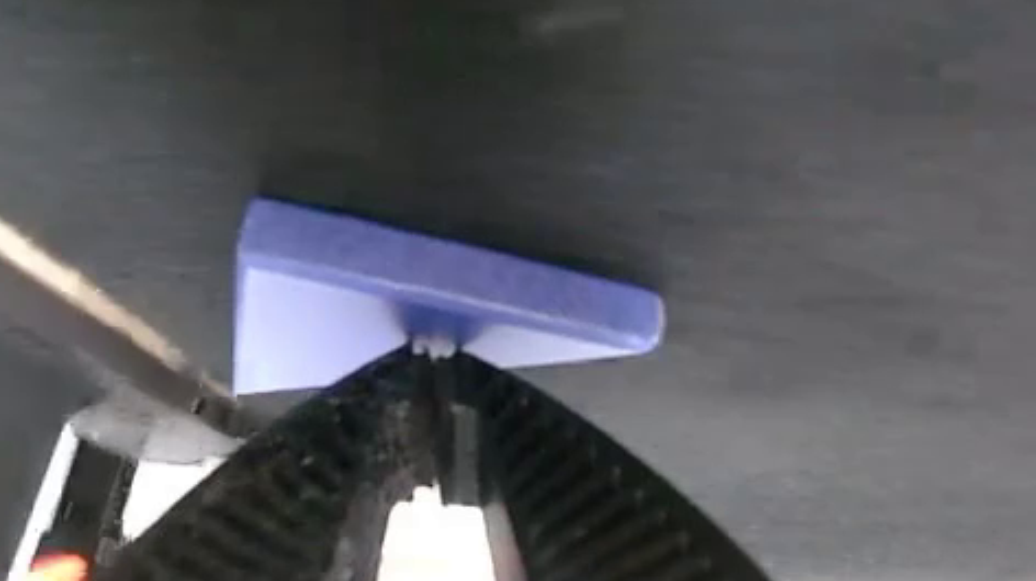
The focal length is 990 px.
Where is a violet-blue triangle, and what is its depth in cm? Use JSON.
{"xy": [391, 297], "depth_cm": 10.4}
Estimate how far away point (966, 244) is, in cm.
9.3
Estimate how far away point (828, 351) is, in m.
0.118
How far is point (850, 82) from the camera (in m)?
0.074
